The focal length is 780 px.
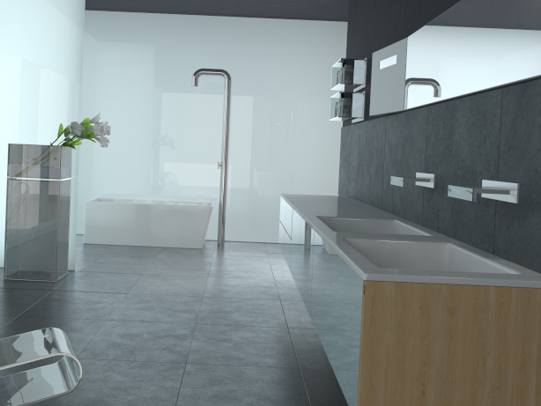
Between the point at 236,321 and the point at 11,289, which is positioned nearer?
the point at 236,321

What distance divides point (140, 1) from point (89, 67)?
1.63m

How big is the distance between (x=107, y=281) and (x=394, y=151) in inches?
159

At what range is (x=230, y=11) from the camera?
12.6m

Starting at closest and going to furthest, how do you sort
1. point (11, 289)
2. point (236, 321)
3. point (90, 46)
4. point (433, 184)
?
point (433, 184) < point (236, 321) < point (11, 289) < point (90, 46)

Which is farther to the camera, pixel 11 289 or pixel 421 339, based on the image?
pixel 11 289

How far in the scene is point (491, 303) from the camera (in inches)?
115

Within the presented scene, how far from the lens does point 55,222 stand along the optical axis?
8445mm

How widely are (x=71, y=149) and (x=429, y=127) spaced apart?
5.14 metres

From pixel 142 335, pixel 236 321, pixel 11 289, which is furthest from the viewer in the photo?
pixel 11 289

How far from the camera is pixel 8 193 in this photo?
8402 millimetres

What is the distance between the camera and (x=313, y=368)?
5.60 meters

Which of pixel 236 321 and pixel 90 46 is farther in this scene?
pixel 90 46

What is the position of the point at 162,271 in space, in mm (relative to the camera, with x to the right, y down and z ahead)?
(-1328, 844, 9591)

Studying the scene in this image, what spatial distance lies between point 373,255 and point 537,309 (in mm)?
1275

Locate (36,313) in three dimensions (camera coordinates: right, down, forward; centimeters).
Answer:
(-208, 98, 691)

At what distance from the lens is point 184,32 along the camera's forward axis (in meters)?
12.9

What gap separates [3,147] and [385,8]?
491 cm

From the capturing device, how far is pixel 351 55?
29.0ft

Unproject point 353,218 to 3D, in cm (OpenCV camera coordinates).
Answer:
(58, 11, 553)

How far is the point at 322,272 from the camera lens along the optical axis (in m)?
4.20

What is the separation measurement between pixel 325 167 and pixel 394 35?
22.5 feet

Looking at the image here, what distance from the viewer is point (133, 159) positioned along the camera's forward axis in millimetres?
13028
